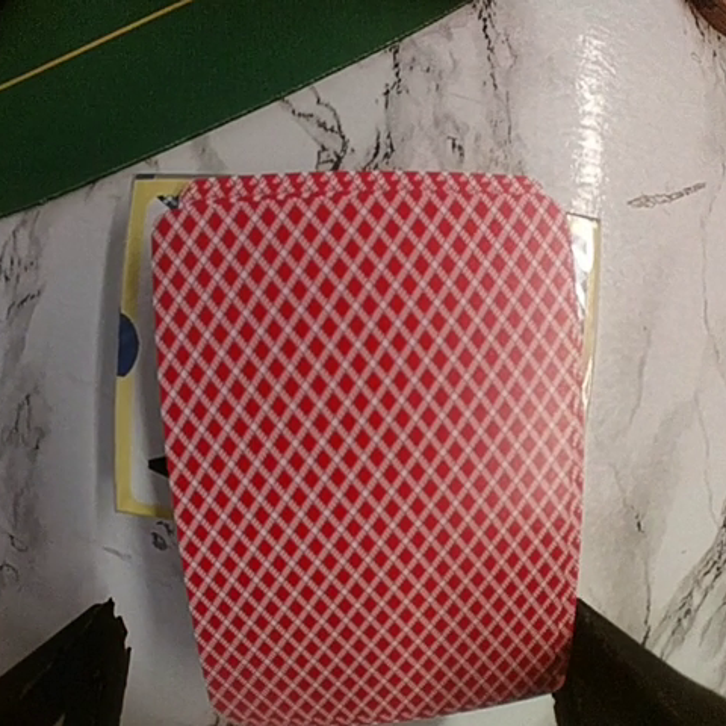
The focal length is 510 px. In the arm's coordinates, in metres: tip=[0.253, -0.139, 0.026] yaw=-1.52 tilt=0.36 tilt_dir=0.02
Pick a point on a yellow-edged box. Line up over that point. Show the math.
Yellow-edged box: pixel (138, 378)
Going straight down, the gripper lands at: (336, 638)
Offset right in the picture ~ -0.035 m
Offset up in the picture ~ 0.053 m
Picture right, in the arm's axes = (cos(yaw), sin(yaw)) = (cos(-1.52), sin(-1.52)) = (0.051, -0.999)
Picture up, in the arm's axes = (-sin(yaw), cos(yaw)) = (0.999, 0.051)
Move = offset right * picture right + offset up * picture up = -0.035 * (0.051, -0.999) + 0.053 * (0.999, 0.051) = (0.051, 0.038) m
Goal = tip + move = (0.253, -0.139) + (0.051, 0.038) = (0.304, -0.101) m
Length of the move = sqrt(0.051**2 + 0.038**2) = 0.064 m
Lined up before moving (within 0.02 m)? 0.064 >= 0.02, so no
